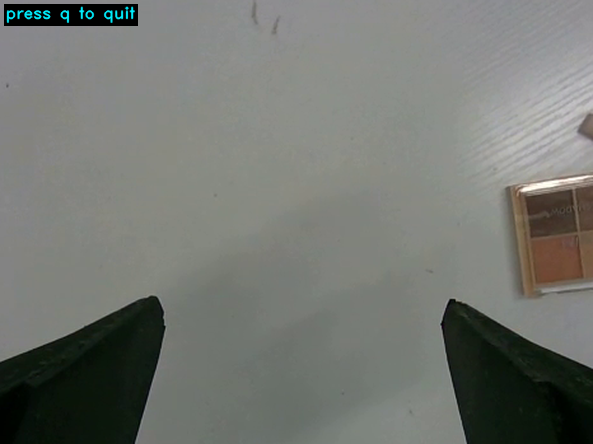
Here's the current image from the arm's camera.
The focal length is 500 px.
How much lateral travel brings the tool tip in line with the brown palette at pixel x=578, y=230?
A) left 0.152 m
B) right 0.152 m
B
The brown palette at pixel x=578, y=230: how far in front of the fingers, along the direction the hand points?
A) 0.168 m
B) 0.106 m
B
